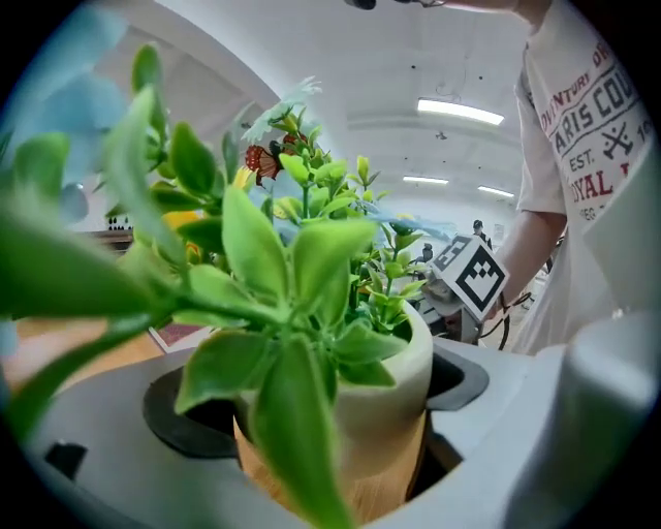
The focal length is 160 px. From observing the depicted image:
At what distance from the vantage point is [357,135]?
2.824 m

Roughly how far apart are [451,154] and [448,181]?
984mm

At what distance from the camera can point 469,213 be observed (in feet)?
12.492

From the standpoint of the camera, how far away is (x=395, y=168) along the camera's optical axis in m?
3.933

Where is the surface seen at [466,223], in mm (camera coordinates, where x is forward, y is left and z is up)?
(3914, -4420, 1322)

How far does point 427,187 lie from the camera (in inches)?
167.71

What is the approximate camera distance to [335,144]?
87.02 inches

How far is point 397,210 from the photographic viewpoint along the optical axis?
4.819 meters

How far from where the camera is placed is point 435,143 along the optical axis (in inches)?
101.71

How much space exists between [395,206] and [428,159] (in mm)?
1810

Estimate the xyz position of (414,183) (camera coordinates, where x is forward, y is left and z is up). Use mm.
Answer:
(4381, -2858, 2684)

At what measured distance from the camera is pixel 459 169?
10.369ft

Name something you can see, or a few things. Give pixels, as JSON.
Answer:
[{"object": "cream pot", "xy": [411, 376]}]
